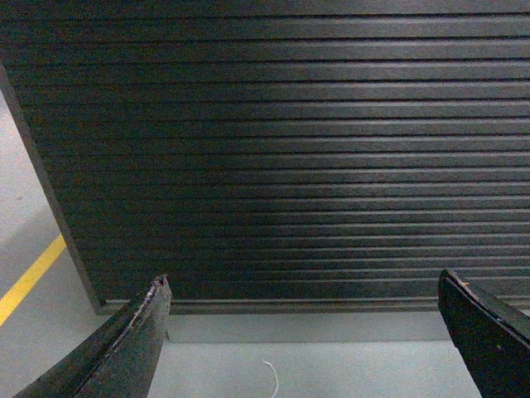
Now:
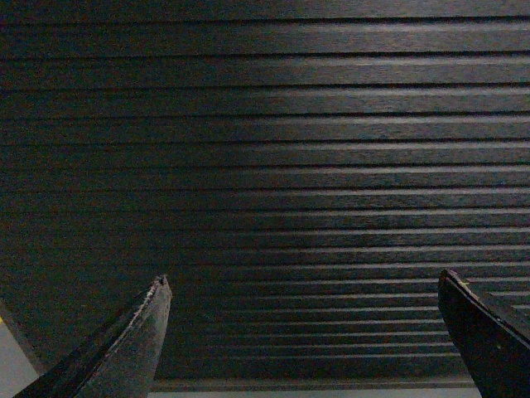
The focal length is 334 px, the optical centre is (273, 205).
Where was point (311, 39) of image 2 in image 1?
[293, 33]
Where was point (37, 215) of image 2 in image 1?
[105, 158]
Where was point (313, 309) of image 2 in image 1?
[300, 234]
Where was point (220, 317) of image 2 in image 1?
[231, 241]
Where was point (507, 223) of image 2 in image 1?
[435, 163]
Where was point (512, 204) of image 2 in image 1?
[437, 148]
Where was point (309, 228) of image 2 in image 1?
[295, 167]
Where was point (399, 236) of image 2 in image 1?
[360, 173]
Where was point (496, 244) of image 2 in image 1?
[430, 179]
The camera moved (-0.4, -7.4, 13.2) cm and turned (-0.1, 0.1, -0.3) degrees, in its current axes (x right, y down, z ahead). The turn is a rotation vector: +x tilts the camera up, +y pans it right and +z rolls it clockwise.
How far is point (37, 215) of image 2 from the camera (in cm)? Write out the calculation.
Match in image 1: (105, 158)
Lens distortion: small
With the camera's turn undone = (105, 158) rotated by (0.1, -0.1, 0.3) degrees = (104, 156)
Shift in x = 104 - 37 = 67 px
Pixels from centre = 104 - 273 = -169 px
Depth = (focal length * move right - pixels from centre * move ahead) / shift = (334 * (-0.4) - (-169) * 13.2) / 67 = (-133.6 - (-2230.8)) / 67 = 2097.2 / 67 = 31.3 cm
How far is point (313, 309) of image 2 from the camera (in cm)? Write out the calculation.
Match in image 1: (300, 234)
Lens distortion: small
With the camera's turn undone = (300, 234) rotated by (0.1, -0.1, 0.3) degrees = (299, 234)
Shift in y = 234 - 309 = -75 px
Pixels from centre = 234 - 205 = 29 px
Depth = (focal length * move down - pixels from centre * move ahead) / shift = (334 * (-7.4) - 29 * 13.2) / (-75) = (-2471.6 - 382.8) / (-75) = -2854.4 / (-75) = 38.1 cm
